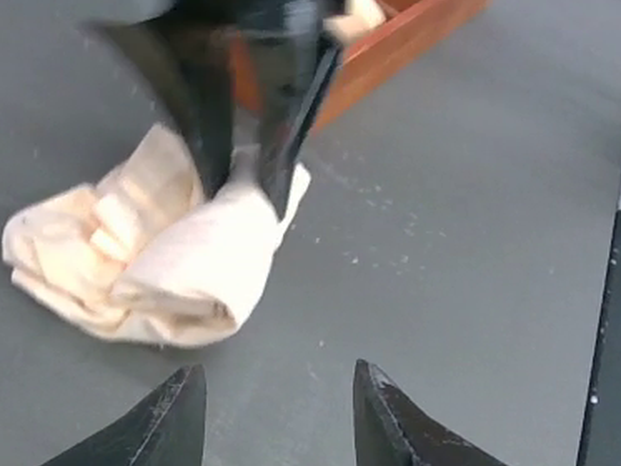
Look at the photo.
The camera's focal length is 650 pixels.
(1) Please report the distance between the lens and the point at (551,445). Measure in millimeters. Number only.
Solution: 300
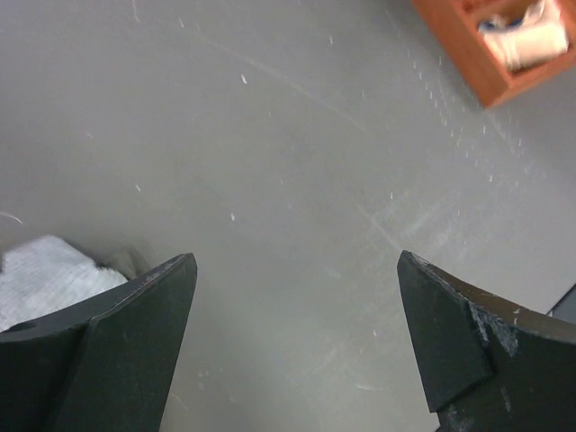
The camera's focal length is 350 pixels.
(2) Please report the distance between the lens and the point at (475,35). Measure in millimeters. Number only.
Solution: 358
